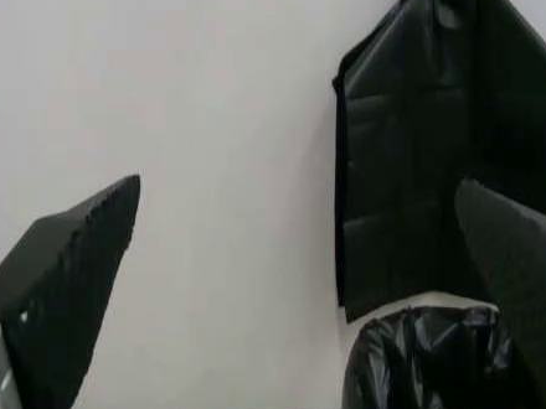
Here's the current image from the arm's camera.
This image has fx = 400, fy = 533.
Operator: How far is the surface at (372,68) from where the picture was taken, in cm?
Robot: 50.6 cm
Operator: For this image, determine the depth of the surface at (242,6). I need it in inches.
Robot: 19.9 in
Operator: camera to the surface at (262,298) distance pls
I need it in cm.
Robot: 60.8 cm
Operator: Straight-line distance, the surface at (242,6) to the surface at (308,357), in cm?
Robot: 40.7 cm
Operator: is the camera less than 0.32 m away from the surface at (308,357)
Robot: nope
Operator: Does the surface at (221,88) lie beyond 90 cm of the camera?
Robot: nope
